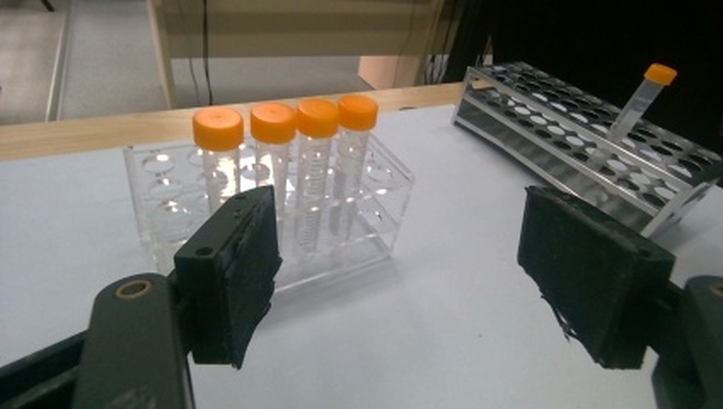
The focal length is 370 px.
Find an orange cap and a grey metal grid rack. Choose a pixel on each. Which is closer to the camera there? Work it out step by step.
Orange cap: at (217, 120), depth ≈ 15.6 cm
Grey metal grid rack: at (643, 176), depth ≈ 32.4 cm
Comparison: 15.6 < 32.4
Answer: orange cap
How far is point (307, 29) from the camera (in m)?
1.488
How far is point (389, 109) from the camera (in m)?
0.520
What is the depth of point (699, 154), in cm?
33.4
